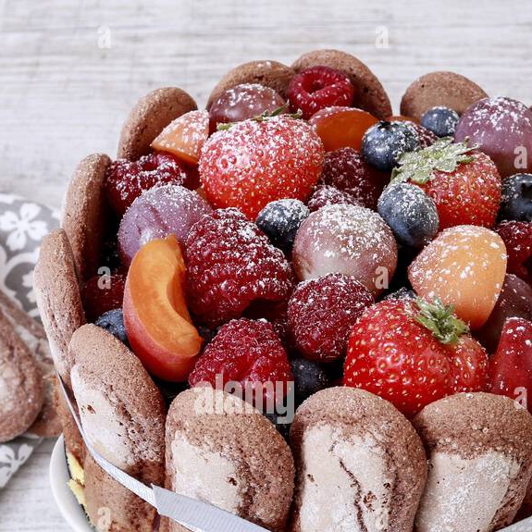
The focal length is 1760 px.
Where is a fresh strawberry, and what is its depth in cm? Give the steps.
Pixel: (413, 354)
Endpoints: (348, 345), (485, 363)
Size in pixels = √((485 − 348)² + (363 − 345)²) = 138 px
Actual size ≈ 4.1 cm
Depth = focal length × actual size ÷ size in pixels = 1760 × 4.1 ÷ 138 = 52.3 cm
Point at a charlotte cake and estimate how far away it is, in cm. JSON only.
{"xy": [352, 328], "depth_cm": 52.8}
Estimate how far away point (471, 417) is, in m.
0.504
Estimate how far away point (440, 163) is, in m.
0.571
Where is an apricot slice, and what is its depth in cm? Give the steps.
Pixel: (160, 311)
Endpoints: (152, 241), (168, 379)
Size in pixels = √((168 − 152)² + (379 − 241)²) = 139 px
Actual size ≈ 4.2 cm
Depth = focal length × actual size ÷ size in pixels = 1760 × 4.2 ÷ 139 = 53.2 cm
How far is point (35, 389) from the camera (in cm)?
66.9
